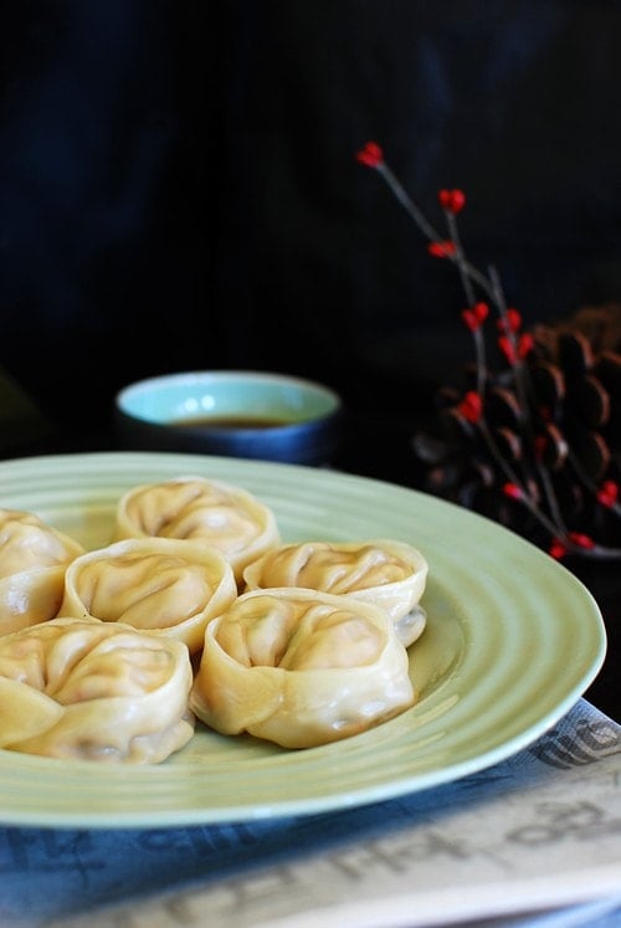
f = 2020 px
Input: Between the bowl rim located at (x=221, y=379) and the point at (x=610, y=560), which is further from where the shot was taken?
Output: The bowl rim located at (x=221, y=379)
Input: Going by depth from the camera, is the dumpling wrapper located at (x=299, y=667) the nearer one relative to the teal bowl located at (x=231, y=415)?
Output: Yes
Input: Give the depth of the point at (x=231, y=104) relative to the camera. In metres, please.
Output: 0.954 metres
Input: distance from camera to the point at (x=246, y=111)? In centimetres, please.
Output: 94.9 centimetres
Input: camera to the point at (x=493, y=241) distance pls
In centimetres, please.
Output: 89.0 centimetres
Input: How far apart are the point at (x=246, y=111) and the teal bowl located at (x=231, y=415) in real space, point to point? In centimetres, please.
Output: 19.0 centimetres
